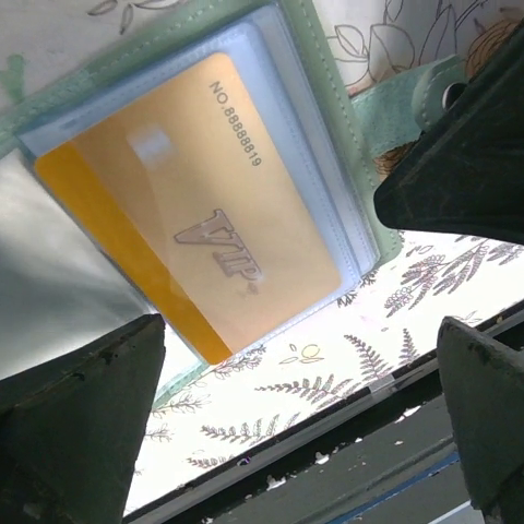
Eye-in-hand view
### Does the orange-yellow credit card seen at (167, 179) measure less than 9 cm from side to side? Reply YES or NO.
YES

